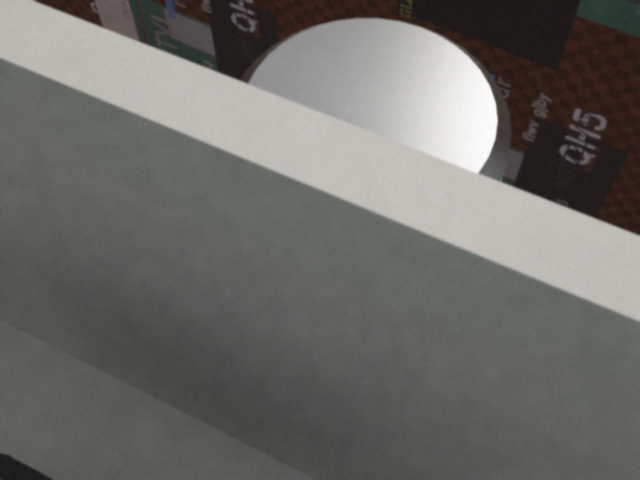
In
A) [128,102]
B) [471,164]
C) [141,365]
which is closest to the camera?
[128,102]

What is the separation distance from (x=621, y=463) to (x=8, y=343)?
0.709 ft

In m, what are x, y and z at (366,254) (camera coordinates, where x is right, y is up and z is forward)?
(0.007, -0.002, 0.131)

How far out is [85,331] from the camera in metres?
0.253

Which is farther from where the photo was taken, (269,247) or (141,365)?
(141,365)

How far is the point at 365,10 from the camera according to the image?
658 mm

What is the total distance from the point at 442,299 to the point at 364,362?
4.1 cm

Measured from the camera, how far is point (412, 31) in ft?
0.665

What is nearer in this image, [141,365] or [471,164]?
[471,164]

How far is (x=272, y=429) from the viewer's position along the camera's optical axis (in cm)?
24.2

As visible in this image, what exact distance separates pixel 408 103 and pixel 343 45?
0.076 ft

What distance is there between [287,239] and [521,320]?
40 millimetres

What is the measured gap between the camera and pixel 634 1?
20.91 inches

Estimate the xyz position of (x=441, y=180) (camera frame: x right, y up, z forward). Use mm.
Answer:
(18, 9, 122)

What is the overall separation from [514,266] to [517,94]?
0.560 meters

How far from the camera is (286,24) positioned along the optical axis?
0.720 metres

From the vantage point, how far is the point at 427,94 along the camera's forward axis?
0.632 feet

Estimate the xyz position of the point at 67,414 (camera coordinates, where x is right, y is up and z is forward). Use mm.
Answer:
(-84, -58, 278)

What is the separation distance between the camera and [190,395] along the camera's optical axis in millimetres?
255

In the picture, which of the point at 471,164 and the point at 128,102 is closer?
the point at 128,102

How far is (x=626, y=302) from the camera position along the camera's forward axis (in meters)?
0.112

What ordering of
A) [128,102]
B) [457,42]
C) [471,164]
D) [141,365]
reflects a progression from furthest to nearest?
[457,42], [141,365], [471,164], [128,102]

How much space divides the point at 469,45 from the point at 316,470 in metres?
0.449
